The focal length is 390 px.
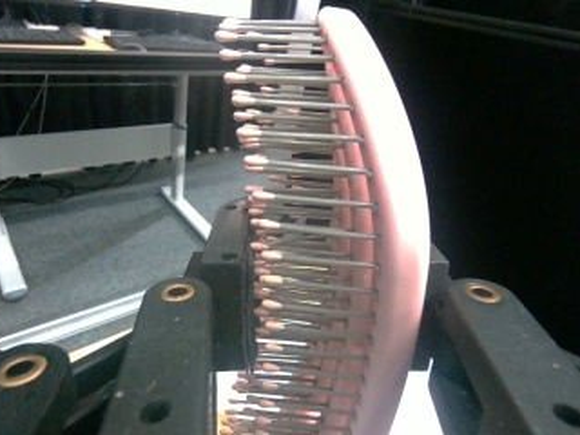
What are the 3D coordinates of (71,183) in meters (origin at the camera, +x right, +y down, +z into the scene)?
(-1.074, -0.165, 1.877)

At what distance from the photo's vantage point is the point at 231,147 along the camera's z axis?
253.0cm

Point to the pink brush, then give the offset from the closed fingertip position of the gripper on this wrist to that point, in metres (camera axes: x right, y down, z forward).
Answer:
(376, 225), offset (0.013, -0.006, -0.037)

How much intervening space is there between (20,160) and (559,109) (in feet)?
5.57

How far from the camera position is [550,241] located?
104.7 centimetres

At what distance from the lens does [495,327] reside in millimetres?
66

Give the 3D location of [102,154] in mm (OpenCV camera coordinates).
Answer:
(-772, -258, 1578)

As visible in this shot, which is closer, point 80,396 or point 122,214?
point 80,396

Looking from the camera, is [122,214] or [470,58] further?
[122,214]

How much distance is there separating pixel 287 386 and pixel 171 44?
1.30m

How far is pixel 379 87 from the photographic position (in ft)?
0.26

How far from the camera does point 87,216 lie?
1684 millimetres

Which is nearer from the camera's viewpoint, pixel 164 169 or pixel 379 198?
pixel 379 198

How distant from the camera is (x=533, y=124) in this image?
103.5 centimetres

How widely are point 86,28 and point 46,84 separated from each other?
12.67 inches

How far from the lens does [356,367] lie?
8.3 centimetres

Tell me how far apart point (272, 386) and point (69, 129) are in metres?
1.87

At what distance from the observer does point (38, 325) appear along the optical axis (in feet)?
3.82
